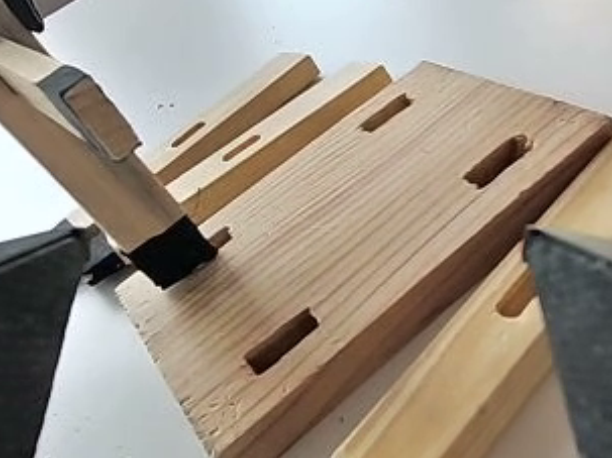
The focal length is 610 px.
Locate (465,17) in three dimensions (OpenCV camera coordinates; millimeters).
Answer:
(115, -154, 434)

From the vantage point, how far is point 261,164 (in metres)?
0.370

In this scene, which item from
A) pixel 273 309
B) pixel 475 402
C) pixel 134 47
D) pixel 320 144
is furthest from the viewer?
pixel 134 47

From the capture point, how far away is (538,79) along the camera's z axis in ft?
1.162

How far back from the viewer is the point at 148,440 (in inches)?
11.15

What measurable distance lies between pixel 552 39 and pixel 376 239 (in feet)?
0.650

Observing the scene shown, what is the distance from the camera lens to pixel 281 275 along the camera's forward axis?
287mm

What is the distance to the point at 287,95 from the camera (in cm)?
43.1

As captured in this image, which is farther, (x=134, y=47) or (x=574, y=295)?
(x=134, y=47)

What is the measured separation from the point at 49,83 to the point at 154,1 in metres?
0.565

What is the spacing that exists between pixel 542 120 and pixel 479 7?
0.183 m

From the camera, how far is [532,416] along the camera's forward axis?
22.2 centimetres

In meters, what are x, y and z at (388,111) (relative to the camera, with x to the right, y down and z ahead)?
(0.048, -0.068, 0.350)

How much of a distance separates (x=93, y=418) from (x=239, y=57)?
0.326m

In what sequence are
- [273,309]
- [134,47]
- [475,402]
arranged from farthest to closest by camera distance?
[134,47], [273,309], [475,402]

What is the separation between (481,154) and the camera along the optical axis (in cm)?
29.0

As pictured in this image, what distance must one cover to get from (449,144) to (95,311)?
0.721 ft

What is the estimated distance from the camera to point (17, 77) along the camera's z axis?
21.9 cm

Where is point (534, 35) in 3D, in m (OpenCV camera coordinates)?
(0.147, -0.125, 0.386)

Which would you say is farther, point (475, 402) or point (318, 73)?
point (318, 73)

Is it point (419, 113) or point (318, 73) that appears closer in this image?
point (419, 113)

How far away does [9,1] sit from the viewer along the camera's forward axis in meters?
0.260

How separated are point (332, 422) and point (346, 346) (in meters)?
0.032
